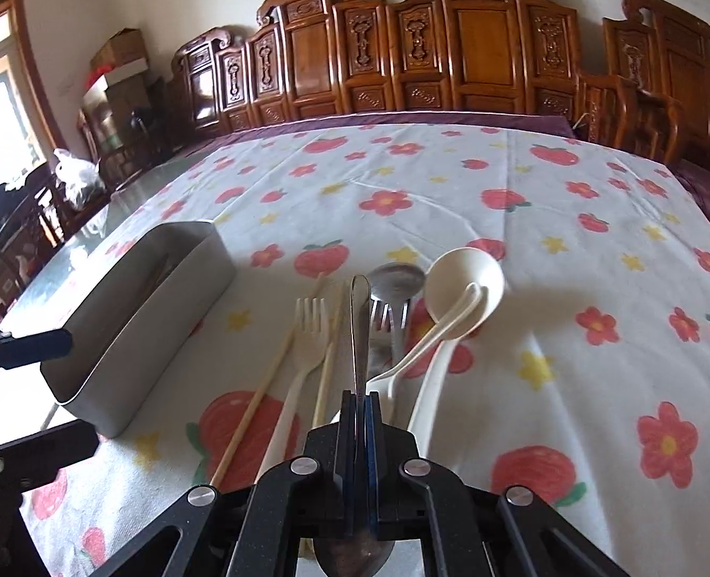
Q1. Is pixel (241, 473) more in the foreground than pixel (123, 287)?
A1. Yes.

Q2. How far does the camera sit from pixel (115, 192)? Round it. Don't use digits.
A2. One hundred thirty-five centimetres.

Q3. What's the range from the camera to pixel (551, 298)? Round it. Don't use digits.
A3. Twenty-one centimetres.

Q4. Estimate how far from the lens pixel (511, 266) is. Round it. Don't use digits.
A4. Twenty-four centimetres.

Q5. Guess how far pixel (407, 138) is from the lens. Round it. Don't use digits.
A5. Fifty centimetres.

